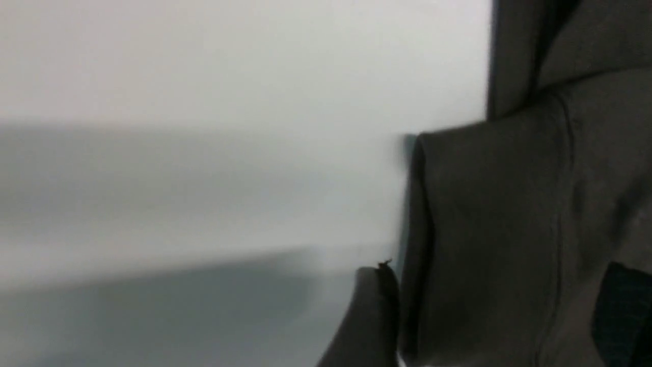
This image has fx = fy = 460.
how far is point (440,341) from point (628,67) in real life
Straight-line distance, point (628,67) to point (440,341): 12.1 centimetres.

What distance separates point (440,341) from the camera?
Measured from the camera, point (440,341) is 16.9 centimetres away.

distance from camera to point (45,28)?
The range from the camera to point (45,28) is 12.0 centimetres.

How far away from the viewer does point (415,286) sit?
Judging by eye, point (415,286) is 16.4 centimetres from the camera.

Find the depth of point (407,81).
The depth of point (407,81) is 15.2 centimetres.

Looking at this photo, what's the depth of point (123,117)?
The distance from the camera to point (123,117) comes out to 12.9 centimetres.

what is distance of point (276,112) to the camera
Relative to the camera, point (276,112) sits at a depth of 14.2 centimetres.

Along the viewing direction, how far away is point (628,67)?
The distance from the camera to point (628,67) is 16.8 centimetres.

